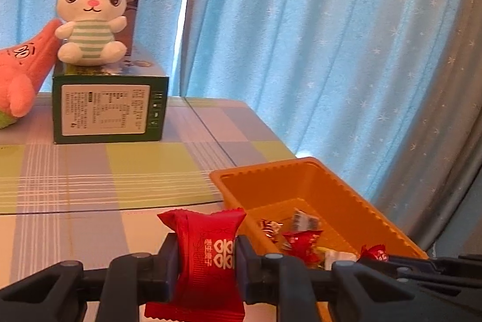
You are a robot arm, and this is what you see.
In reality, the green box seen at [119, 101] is 0.135 m wide.
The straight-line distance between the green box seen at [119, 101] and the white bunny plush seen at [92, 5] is 0.172 m.
